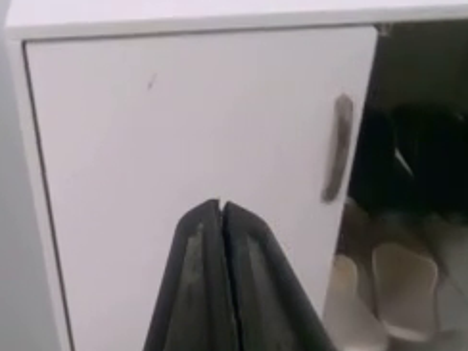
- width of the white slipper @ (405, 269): 7 cm.
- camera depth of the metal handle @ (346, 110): 43 cm.
